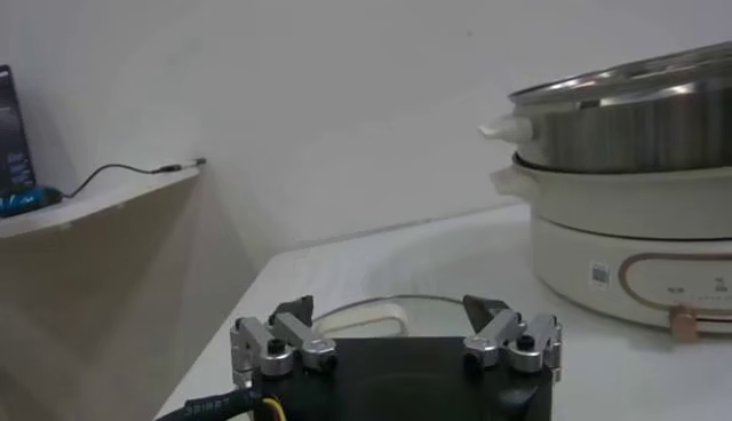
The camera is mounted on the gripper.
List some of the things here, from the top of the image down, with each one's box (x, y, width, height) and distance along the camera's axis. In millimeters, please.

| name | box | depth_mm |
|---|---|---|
| white electric cooker | [482, 43, 250, 297] | 292 |
| blue object | [0, 186, 63, 31] | 506 |

